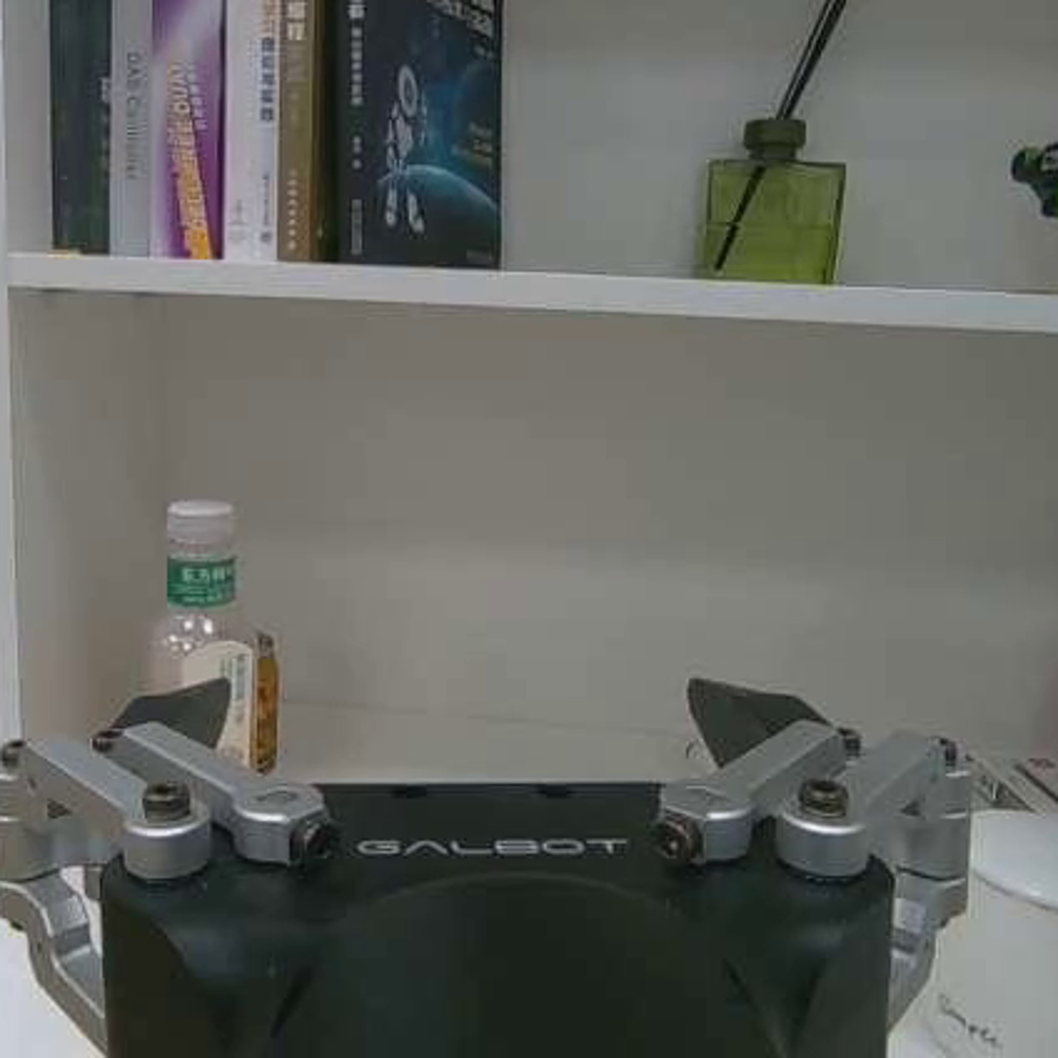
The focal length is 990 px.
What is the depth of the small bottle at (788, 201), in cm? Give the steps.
True size: about 8.9 cm
Edges: (709, 194), (843, 207)
Size in pixels = sqrt((843 - 709)^2 + (207 - 194)^2) = 135 px
Depth = focal length * true size / size in pixels = 990 * 8.9 / 135 = 65.3 cm
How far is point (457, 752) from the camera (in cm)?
73.0
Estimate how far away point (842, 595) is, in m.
0.74
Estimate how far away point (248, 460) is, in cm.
77.9
